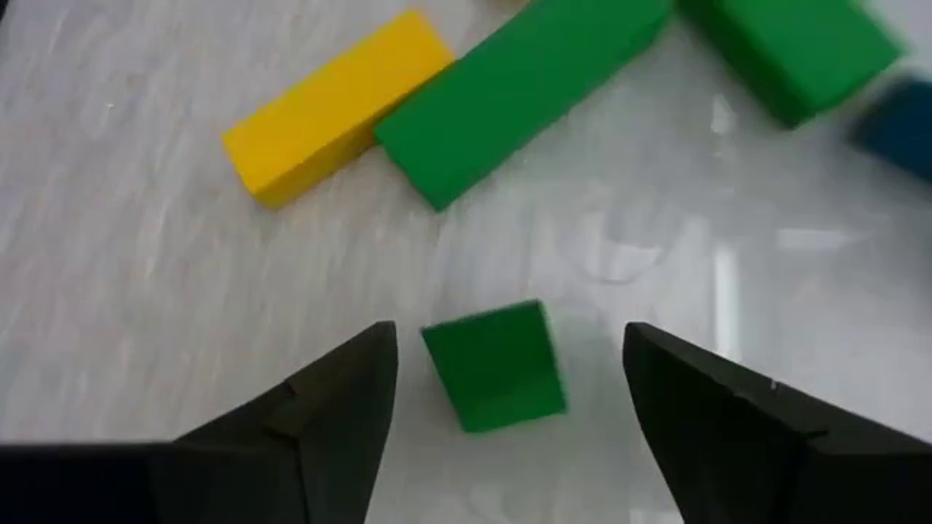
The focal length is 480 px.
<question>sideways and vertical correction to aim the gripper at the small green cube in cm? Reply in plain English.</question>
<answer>0.3 cm left and 0.8 cm down to line up with the small green cube.</answer>
